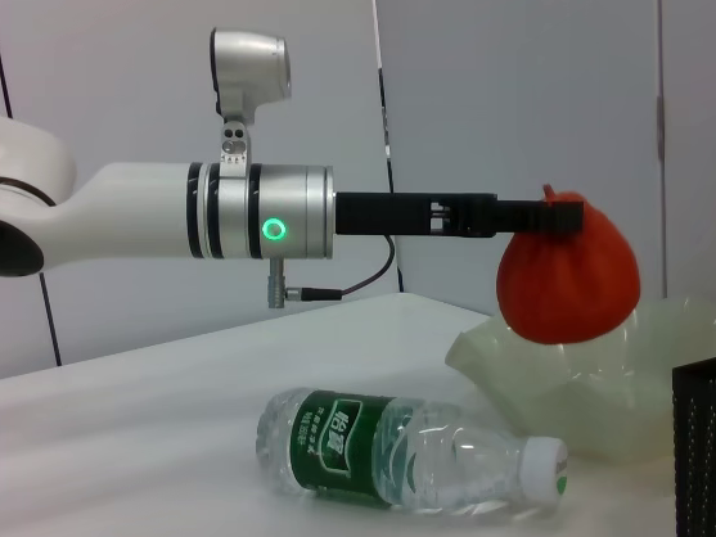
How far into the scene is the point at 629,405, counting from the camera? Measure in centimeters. 41.5 cm
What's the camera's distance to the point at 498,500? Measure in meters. 0.416 m
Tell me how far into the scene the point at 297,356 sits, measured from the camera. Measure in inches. 29.3 in
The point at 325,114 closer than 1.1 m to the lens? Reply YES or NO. YES
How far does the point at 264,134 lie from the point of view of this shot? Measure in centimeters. 87.5 cm
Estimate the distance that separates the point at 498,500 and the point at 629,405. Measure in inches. 3.4 in
